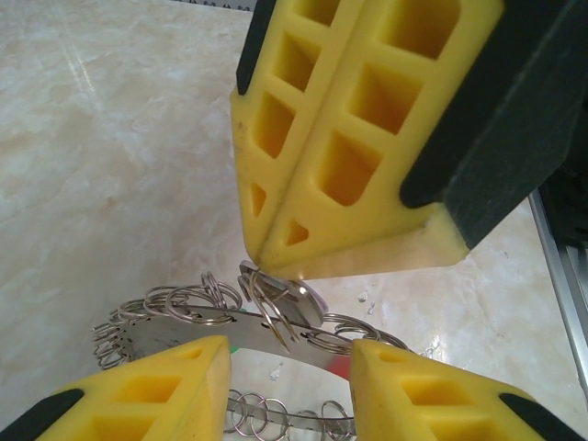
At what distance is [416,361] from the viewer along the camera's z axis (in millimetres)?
76

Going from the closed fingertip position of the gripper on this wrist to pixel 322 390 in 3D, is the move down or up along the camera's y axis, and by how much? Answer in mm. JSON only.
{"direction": "down", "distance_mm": 68}

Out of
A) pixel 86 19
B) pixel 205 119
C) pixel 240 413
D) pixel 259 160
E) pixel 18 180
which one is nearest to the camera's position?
pixel 259 160

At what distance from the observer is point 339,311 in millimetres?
253

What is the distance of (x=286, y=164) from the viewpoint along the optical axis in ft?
0.218

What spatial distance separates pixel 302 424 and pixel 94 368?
0.433ft

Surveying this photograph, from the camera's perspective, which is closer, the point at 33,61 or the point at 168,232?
the point at 168,232

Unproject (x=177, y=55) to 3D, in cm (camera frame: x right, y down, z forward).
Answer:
(-13.6, -20.8, 44.4)

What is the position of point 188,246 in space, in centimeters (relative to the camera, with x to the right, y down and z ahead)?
(-7.6, 1.8, 27.8)

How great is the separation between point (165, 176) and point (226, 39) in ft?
0.828

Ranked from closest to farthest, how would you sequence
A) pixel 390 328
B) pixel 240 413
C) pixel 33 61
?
pixel 240 413
pixel 390 328
pixel 33 61

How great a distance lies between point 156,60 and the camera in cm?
43.4

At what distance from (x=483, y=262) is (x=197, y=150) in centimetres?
26.8

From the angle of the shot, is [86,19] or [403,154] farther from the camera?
[86,19]

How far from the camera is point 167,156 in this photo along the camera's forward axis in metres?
0.336

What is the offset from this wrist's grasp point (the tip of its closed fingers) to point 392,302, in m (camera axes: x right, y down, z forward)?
(0.074, 0.023, 0.165)

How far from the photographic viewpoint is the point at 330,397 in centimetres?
21.9

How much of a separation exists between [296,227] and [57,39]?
536 mm

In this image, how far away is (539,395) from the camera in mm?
225

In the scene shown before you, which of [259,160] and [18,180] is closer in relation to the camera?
[259,160]

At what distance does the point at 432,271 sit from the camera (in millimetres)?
276

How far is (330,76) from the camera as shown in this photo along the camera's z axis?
2.30 inches

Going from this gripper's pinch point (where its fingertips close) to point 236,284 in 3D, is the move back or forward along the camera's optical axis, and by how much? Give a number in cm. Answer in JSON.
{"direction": "forward", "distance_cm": 16.7}

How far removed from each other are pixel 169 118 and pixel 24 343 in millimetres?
237

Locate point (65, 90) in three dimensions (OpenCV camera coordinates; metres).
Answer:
(-0.242, -0.145, 0.389)

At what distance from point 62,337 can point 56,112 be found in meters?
0.248

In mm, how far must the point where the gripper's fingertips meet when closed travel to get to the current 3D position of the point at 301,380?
145
